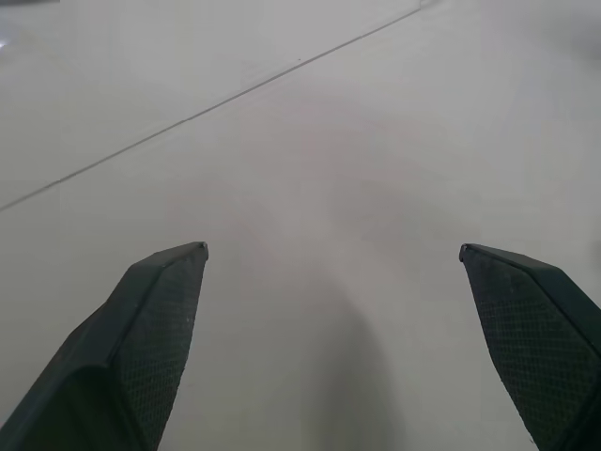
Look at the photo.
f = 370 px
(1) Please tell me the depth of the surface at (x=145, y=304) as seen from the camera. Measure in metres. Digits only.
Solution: 0.064
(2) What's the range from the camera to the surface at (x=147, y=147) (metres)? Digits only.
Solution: 0.209
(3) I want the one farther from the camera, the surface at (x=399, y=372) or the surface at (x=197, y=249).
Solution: surface at (x=399, y=372)
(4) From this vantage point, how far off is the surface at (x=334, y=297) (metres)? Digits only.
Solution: 0.138
